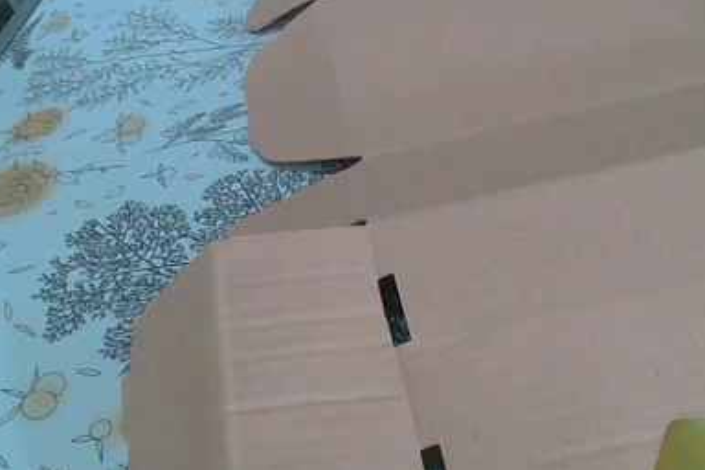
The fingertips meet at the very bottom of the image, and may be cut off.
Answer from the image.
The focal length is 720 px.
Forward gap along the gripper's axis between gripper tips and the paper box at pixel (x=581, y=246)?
0.084 m

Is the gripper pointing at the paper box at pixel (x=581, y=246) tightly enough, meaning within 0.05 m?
no

